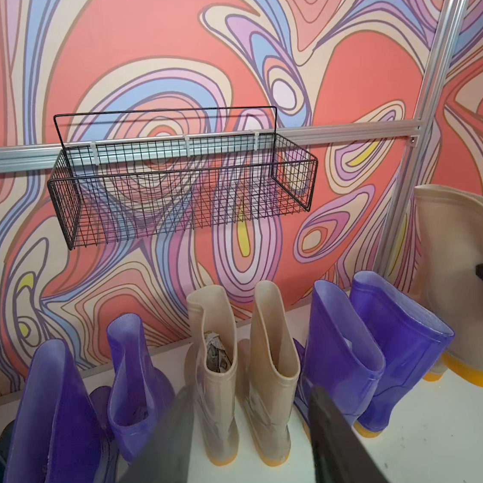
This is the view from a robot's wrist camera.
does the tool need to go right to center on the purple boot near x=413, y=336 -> Yes
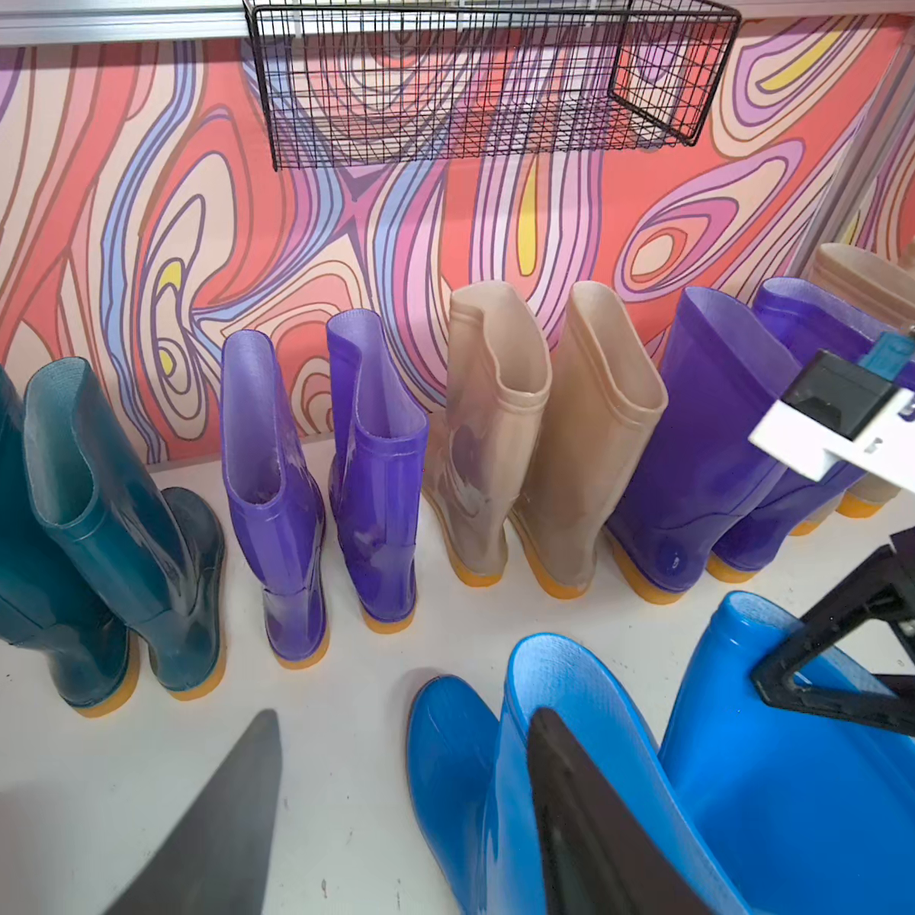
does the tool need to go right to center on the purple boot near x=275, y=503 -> No
